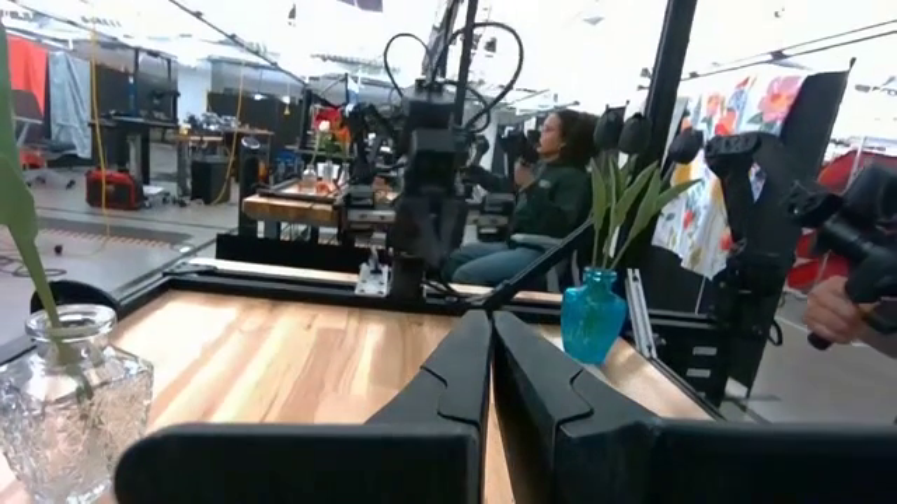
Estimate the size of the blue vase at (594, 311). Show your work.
True size ≈ 13.5 cm
Opposite edges: (590, 362), (598, 269)
Size in pixels = √((598 − 590)² + (362 − 269)²) = 93 px
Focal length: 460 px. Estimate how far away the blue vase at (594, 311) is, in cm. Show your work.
Distance = focal length × true size / size in pixels = 460 × 13.5 / 93 = 66.8 cm
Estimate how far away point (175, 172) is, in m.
5.134
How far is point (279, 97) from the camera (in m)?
4.882
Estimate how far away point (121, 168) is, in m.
4.827
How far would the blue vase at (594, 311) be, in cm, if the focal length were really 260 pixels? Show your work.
Distance = focal length × true size / size in pixels = 260 × 13.5 / 93 = 37.7 cm
